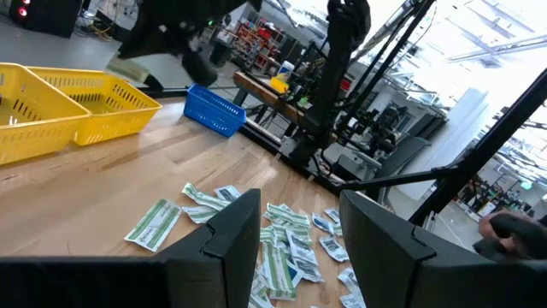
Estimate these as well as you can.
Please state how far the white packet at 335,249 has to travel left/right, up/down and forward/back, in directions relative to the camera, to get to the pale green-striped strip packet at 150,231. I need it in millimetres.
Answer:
left: 246 millimeters, up: 83 millimeters and back: 189 millimeters
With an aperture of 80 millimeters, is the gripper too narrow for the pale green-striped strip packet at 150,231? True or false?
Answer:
false
